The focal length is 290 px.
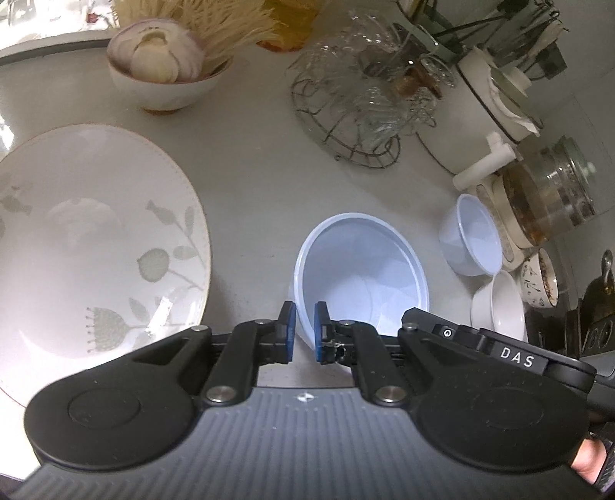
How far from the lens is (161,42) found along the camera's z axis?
148 millimetres

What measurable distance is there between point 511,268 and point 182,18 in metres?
0.536

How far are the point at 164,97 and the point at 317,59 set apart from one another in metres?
0.151

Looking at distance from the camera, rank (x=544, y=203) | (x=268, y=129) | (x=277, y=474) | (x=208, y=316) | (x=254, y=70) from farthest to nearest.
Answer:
(x=544, y=203)
(x=254, y=70)
(x=268, y=129)
(x=208, y=316)
(x=277, y=474)

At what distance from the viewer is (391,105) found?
253 mm

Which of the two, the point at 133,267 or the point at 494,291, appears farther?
the point at 494,291

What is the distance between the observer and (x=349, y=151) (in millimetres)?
329

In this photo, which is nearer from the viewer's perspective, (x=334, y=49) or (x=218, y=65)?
(x=218, y=65)

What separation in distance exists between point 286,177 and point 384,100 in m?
0.123

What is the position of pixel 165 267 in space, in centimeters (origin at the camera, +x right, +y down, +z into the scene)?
(-8.7, 1.6, 16.2)

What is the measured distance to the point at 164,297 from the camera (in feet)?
0.511

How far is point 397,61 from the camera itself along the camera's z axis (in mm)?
221

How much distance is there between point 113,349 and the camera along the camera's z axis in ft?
0.435

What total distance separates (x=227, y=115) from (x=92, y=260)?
0.630 feet

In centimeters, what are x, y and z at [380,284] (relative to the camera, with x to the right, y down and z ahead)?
(5.8, 3.4, 22.2)

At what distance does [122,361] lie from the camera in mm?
64

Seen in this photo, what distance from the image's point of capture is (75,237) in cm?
14.8

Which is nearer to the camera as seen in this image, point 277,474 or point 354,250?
point 277,474

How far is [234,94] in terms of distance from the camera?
281mm

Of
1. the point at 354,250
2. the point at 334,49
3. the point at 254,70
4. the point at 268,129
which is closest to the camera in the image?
the point at 354,250

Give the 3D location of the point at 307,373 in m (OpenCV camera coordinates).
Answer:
(0.000, 0.104, 0.210)

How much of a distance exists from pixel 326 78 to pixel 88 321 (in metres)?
0.286

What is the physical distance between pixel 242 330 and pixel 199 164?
0.598ft
